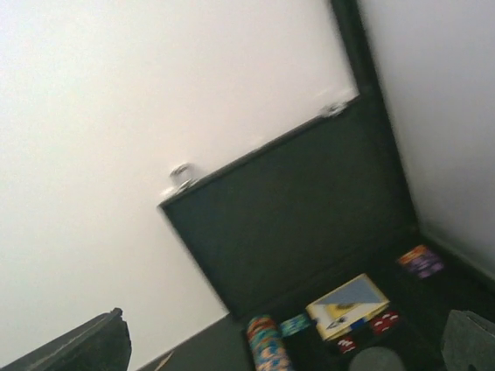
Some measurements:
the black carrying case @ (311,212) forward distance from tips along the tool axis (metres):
0.35
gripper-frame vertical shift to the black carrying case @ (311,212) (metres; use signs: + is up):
-0.13
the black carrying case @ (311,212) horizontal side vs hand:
right
